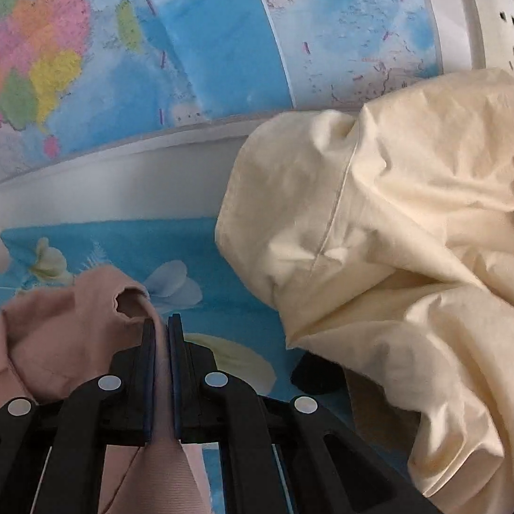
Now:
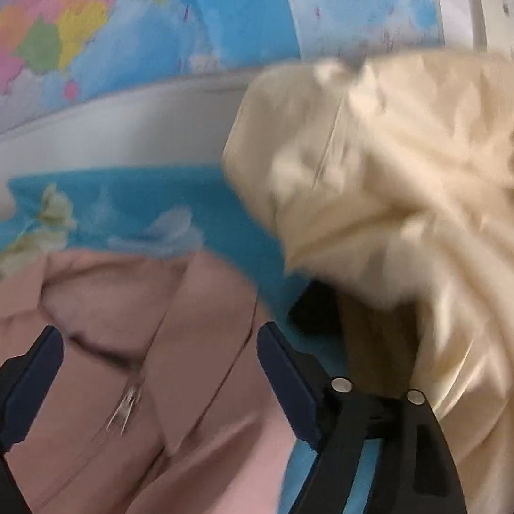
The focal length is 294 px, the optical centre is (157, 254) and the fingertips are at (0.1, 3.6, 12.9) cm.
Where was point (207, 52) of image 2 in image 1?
[188, 101]
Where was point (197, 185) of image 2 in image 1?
[191, 239]
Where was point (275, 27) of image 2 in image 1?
[261, 67]
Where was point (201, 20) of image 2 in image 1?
[179, 66]
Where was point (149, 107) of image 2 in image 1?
[133, 162]
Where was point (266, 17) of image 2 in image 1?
[252, 56]
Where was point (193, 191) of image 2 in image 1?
[188, 244]
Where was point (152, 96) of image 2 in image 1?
[136, 152]
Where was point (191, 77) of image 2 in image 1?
[175, 130]
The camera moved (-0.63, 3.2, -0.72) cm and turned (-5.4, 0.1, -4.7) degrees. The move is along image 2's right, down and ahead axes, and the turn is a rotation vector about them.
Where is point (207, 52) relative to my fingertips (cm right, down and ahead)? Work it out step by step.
Same point in image 1: (188, 101)
Lens distortion: too large to triangulate
Depth ≈ 18.9 cm
Right of the camera ≈ 3.9 cm
Down from the camera ≈ -15.9 cm
Offset = (right, down, depth) - fingertips = (3.9, -15.9, 18.9) - (0.1, 3.6, 12.9) = (3.8, -19.5, 6.0) cm
Between the fingers? no
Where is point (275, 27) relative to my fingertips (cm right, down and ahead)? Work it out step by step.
Same point in image 1: (261, 67)
Lens distortion: too large to triangulate
Depth ≈ 14.7 cm
Right of the camera ≈ 8.3 cm
Down from the camera ≈ -15.9 cm
Offset = (right, down, depth) - fingertips = (8.3, -15.9, 14.7) - (0.1, 3.6, 12.9) = (8.2, -19.5, 1.8) cm
Between the fingers? no
